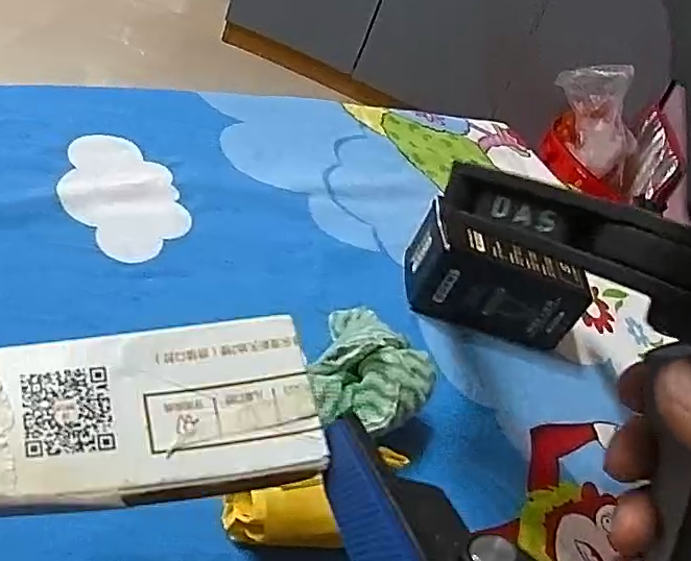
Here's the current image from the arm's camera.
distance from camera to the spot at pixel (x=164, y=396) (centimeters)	11.2
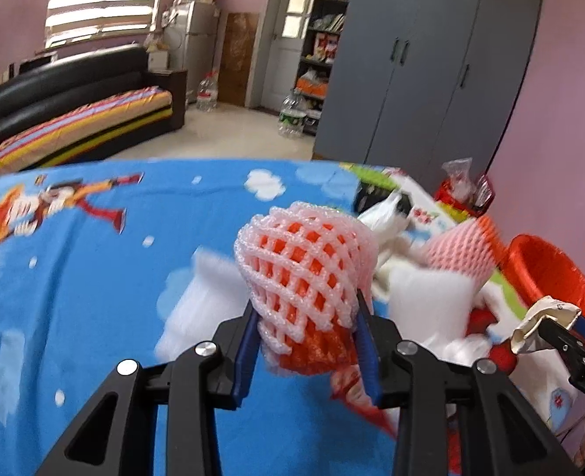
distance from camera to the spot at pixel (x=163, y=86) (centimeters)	181.9
